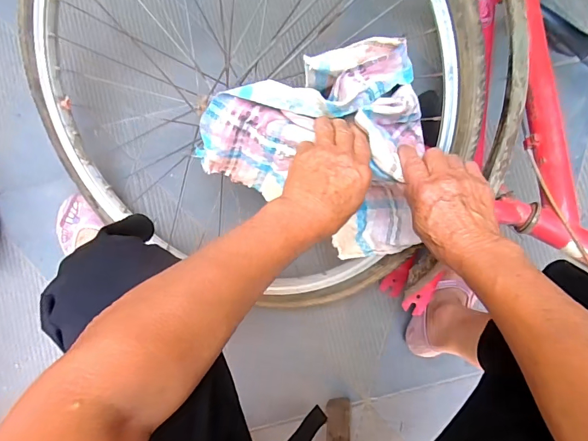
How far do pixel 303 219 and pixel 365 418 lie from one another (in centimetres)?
50.0

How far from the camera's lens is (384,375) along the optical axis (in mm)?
673

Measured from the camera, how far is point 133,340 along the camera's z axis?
23.9 centimetres

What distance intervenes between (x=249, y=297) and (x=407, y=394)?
0.486 meters

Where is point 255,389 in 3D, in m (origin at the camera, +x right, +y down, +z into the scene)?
(-0.062, 0.276, 0.652)

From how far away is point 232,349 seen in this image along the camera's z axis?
638 mm

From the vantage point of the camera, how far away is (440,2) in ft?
1.269

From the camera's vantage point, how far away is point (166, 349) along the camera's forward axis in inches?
9.57

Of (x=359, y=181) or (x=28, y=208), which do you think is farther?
(x=28, y=208)

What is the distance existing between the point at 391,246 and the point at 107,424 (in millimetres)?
368

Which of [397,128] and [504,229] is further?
[504,229]

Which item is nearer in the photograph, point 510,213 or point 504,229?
point 510,213

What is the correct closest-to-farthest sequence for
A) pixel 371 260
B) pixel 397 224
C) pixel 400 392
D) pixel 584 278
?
1. pixel 584 278
2. pixel 397 224
3. pixel 371 260
4. pixel 400 392

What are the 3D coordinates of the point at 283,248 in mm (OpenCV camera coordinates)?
(-8, 22, 321)

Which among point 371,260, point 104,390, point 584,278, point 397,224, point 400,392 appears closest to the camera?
point 104,390

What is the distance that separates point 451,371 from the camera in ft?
2.053

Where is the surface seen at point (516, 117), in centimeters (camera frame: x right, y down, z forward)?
(22.6, -10.4, 38.9)

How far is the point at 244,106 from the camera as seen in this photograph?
459 millimetres

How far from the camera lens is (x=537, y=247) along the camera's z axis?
482mm

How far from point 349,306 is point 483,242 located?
1.166 feet

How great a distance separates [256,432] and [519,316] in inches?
19.90

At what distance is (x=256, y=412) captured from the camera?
2.139ft

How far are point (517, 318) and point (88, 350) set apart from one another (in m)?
0.292
